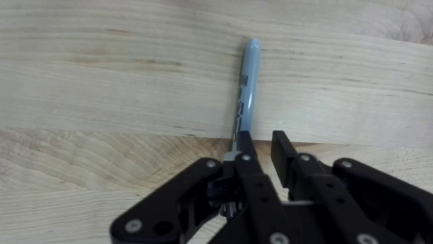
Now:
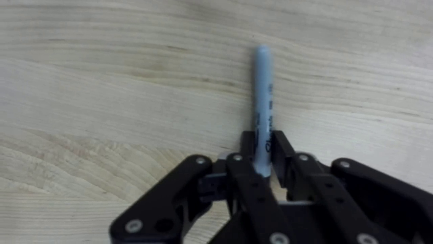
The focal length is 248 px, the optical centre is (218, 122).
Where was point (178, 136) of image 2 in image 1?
[131, 119]
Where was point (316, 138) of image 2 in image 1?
[267, 110]
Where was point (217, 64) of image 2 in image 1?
[161, 44]
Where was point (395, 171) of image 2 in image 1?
[345, 135]
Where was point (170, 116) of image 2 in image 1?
[120, 101]
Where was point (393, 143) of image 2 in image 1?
[340, 109]
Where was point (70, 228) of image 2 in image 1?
[32, 220]
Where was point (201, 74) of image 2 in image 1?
[146, 55]
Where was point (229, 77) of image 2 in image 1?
[175, 57]
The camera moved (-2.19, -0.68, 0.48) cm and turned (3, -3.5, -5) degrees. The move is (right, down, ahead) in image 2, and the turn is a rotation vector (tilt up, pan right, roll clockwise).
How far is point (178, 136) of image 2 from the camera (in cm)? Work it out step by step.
Match in image 1: (131, 119)
Lens distortion: small
Corrected for the turn = (131, 119) rotated by (-3, 3.5, 5) degrees = (148, 125)
Parallax in x = 148 - 178 = -30 px
Pixels from centre = 148 - 218 = -70 px
Depth = (focal length * move right - pixels from centre * move ahead) / parallax = (248 * (-2.19) - (-70) * 0.48) / (-30) = (-543.12 - (-33.6)) / (-30) = -509.52 / (-30) = 17.0 cm
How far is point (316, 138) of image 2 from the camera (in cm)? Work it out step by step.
Match in image 1: (267, 110)
Lens distortion: small
Corrected for the turn = (267, 110) rotated by (-3, 3.5, 5) degrees = (283, 128)
Parallax in x = 283 - 316 = -33 px
Pixels from centre = 283 - 218 = 65 px
Depth = (focal length * move right - pixels from centre * move ahead) / parallax = (248 * (-2.19) - 65 * 0.48) / (-33) = (-543.12 - 31.2) / (-33) = -574.32 / (-33) = 17.4 cm
